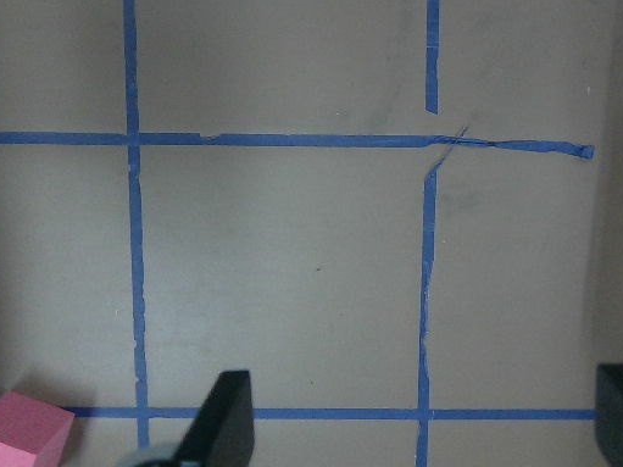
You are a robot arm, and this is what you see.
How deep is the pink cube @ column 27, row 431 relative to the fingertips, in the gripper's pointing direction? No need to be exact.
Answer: 27 cm ahead.
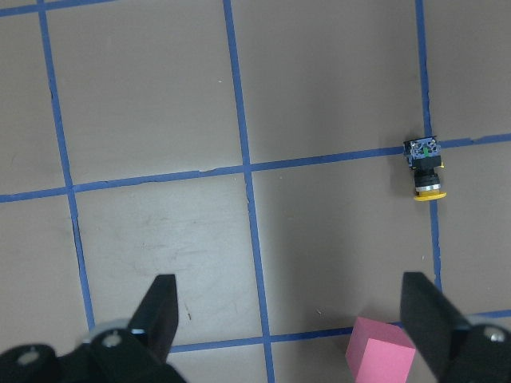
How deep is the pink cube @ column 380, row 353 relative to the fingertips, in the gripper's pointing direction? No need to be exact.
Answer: 25 cm ahead.
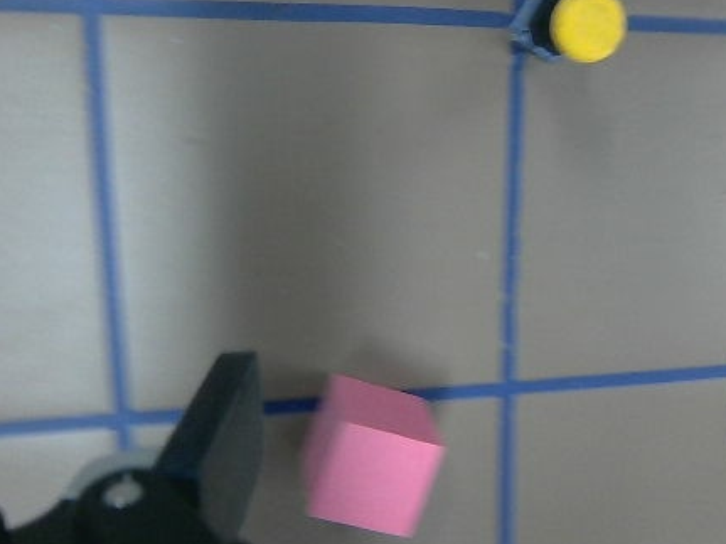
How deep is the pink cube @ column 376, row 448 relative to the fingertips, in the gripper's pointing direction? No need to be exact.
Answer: 25 cm ahead.
